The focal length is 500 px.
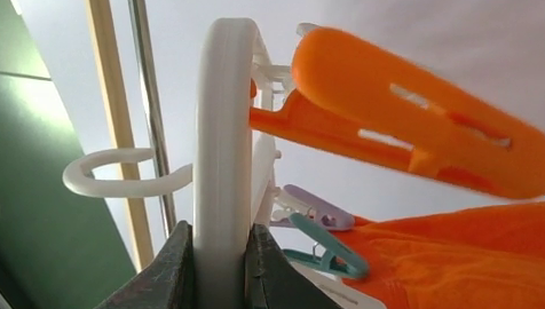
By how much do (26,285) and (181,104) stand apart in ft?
4.909

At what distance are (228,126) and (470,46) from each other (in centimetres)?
35.4

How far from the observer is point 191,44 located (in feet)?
1.786

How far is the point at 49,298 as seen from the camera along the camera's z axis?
1.735 metres

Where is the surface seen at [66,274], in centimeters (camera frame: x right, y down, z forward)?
(-65.9, 38.3, 153.8)

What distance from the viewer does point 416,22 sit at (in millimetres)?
424

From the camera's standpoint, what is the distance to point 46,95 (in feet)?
3.262

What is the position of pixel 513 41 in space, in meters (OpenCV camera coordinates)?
(0.189, -0.089, 0.400)

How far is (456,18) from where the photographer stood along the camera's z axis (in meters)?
0.409

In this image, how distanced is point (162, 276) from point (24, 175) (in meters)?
1.316

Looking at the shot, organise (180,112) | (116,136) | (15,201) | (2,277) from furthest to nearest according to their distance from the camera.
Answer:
(2,277) → (15,201) → (180,112) → (116,136)

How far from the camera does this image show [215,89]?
12.0 centimetres

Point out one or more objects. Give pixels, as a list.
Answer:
- teal clip (330,251)
- purple clip (315,208)
- orange clip (420,119)
- orange cloth (524,275)

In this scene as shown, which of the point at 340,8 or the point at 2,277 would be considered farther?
the point at 2,277

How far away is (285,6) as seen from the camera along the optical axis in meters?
0.467

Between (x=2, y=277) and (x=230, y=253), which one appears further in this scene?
(x=2, y=277)

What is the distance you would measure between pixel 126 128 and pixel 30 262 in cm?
151.5

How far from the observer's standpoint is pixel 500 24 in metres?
0.396
